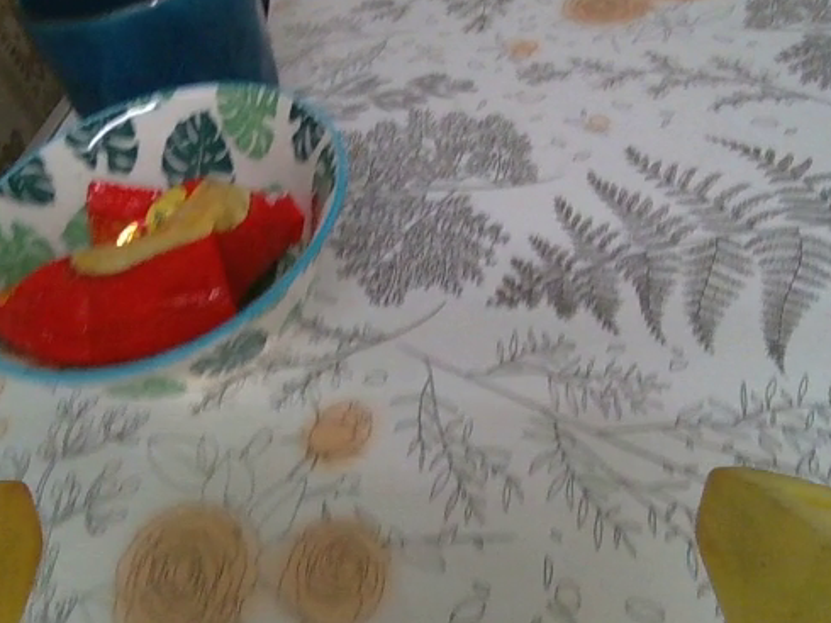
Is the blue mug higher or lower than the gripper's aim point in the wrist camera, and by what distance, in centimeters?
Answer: Up: 5.5 cm.
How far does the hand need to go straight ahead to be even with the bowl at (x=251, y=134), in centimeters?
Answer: ~15.7 cm.
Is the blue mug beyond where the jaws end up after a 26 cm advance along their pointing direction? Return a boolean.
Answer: False
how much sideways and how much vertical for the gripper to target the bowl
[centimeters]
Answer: Left: 3.8 cm, up: 1.3 cm.
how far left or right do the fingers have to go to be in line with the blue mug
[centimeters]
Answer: Left: 6.8 cm.
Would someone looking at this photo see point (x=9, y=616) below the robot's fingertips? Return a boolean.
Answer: True.
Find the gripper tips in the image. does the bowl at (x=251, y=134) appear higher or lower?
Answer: Higher.
